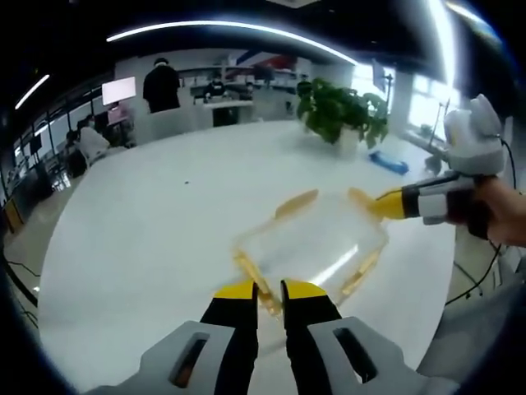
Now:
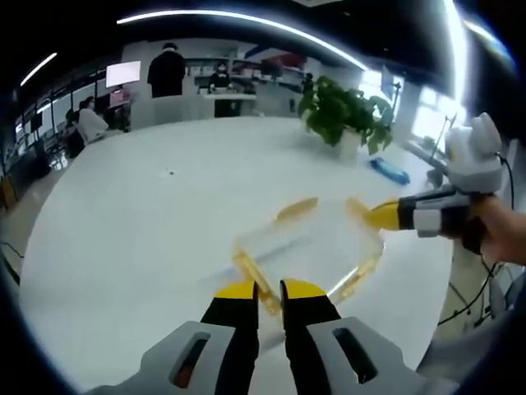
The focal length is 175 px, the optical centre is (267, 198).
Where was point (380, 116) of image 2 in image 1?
[375, 110]
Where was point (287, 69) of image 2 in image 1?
[279, 72]
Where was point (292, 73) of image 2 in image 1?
[285, 75]
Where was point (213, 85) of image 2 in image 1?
[208, 95]
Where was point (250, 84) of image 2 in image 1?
[245, 90]
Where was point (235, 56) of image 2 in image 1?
[227, 63]
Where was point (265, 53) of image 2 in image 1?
[256, 58]
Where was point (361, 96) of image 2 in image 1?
[355, 94]
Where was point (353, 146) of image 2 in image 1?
[352, 142]
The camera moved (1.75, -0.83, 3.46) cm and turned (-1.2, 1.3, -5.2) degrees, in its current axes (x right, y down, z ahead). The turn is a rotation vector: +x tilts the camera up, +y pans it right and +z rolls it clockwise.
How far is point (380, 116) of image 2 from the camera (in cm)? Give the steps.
Match in image 1: (375, 110)
Lens distortion: too large to triangulate
Depth by eye ≈ 50.0 cm
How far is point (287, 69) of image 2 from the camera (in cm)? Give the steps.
Match in image 1: (279, 72)
Lens distortion: too large to triangulate
Depth by eye ≈ 387.0 cm
